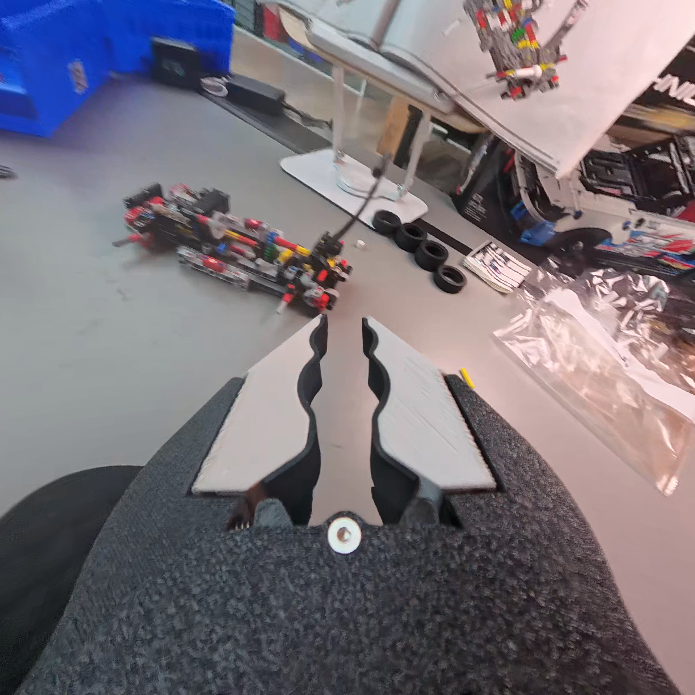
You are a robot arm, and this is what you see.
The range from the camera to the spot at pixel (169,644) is 4.0 centimetres.
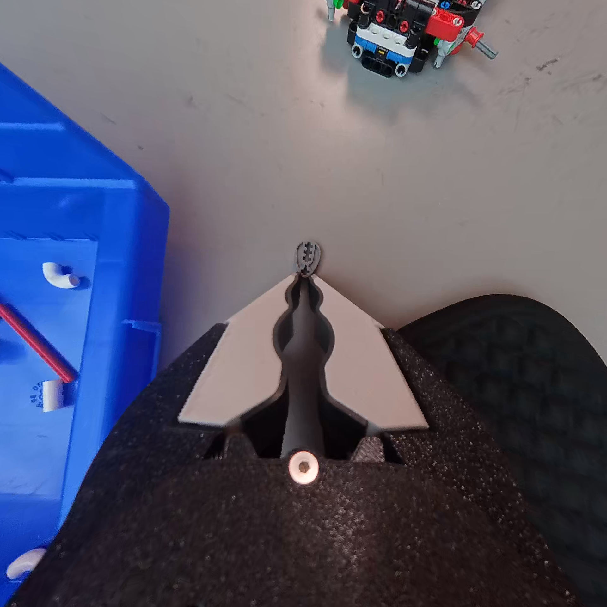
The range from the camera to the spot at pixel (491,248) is 15.8 centimetres.
